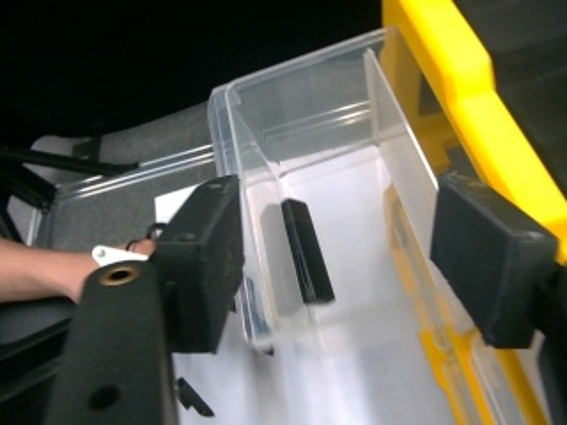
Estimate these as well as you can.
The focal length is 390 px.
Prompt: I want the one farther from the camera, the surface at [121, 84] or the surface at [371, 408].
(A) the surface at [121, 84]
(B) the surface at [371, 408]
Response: (A)

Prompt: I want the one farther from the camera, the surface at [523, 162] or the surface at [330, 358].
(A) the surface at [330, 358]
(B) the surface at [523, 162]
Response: (A)

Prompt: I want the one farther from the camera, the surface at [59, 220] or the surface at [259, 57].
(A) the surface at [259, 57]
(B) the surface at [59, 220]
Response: (B)

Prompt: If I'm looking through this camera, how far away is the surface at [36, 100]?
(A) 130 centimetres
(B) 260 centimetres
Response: (A)

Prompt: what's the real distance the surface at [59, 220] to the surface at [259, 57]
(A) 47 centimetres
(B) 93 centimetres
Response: (B)

